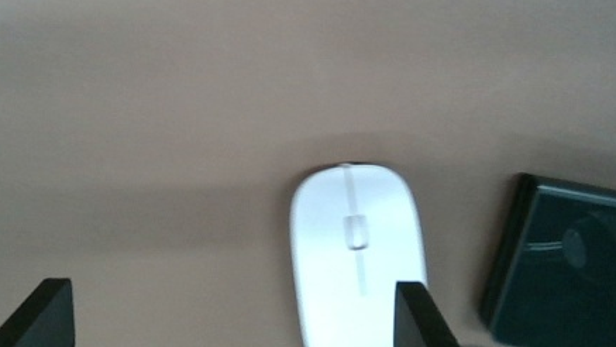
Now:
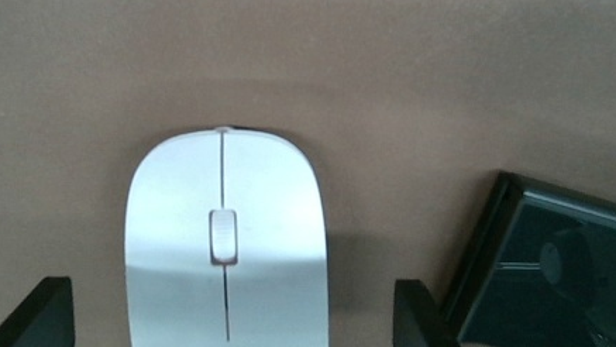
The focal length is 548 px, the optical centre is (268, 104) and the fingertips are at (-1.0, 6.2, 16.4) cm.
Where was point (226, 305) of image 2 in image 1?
[361, 275]
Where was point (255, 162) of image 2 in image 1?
[371, 185]
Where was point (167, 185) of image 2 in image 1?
[315, 203]
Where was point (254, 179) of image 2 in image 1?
[371, 195]
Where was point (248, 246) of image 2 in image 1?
[371, 237]
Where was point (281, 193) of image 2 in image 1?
[389, 203]
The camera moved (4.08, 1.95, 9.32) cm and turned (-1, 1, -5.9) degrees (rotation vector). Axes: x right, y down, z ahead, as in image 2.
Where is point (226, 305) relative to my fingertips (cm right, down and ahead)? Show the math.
Match in image 1: (361, 275)
Lens distortion: small
Corrected for the turn = (361, 275) rotated by (1, -1, 5.9) degrees = (333, 272)
Disparity in x = 333 − 226 = 107 px
Pixels from centre = 333 − 268 = 65 px
Depth = (focal length × move right − pixels from centre × move ahead) / disparity = (548 × 4.08 − 65 × 9.32) / 107 = (2235.84 − 605.8) / 107 = 1630.04 / 107 = 15.2 cm
Right of the camera = (x − centre x) × depth / focal length = (226 − 268) × 15.2 / 548 = -1.2 cm
Down from the camera = (y − centre y) × depth / focal length = (305 − 104) × 15.2 / 548 = 5.6 cm
From the fingertips = (right, down, depth) − fingertips = (-1.2, 5.6, 15.2) − (-1.0, 6.2, 16.4) = (-0.2, -0.6, -1.2) cm
Is that point where the fingertips would close? yes
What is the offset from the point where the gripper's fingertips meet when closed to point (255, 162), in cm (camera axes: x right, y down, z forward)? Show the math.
Match in image 1: (371, 185)
Lens distortion: small
Corrected for the turn = (371, 185) rotated by (1, -1, 5.9) degrees = (353, 185)
Disparity in x = 353 − 255 = 98 px
Pixels from centre = 353 − 268 = 85 px
Depth = (focal length × move right − pixels from centre × move ahead) / disparity = (548 × 4.08 − 85 × 9.32) / 98 = (2235.84 − 792.2) / 98 = 1443.64 / 98 = 14.7 cm
Right of the camera = (x − centre x) × depth / focal length = (255 − 268) × 14.7 / 548 = -0.3 cm
Down from the camera = (y − centre y) × depth / focal length = (162 − 104) × 14.7 / 548 = 1.6 cm
From the fingertips = (right, down, depth) − fingertips = (-0.3, 1.6, 14.7) − (-1.0, 6.2, 16.4) = (0.7, -4.6, -1.7) cm
Is that point where the fingertips would close? no
